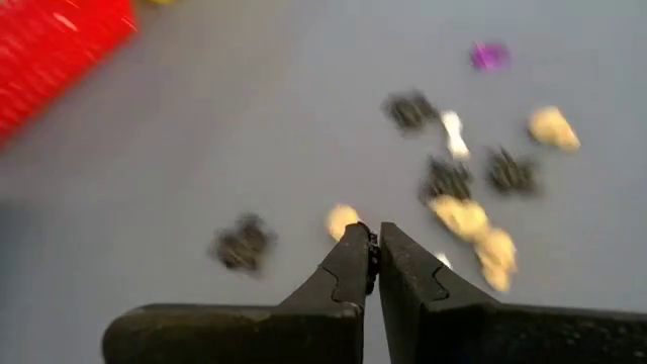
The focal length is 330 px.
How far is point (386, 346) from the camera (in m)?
0.14
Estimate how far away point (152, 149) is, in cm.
18.7
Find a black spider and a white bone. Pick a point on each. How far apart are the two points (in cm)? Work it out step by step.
Black spider: at (511, 172), depth: about 17.2 cm
White bone: at (459, 151), depth: about 17.9 cm
Gap across the image: about 2.7 cm
Depth gap = 17.9 - 17.2 = 0.7 cm
Total distance = sqrt(gap across the image^2 + depth gap^2) = sqrt(2.7^2 + 0.7^2) = 2.8 cm
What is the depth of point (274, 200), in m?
0.17
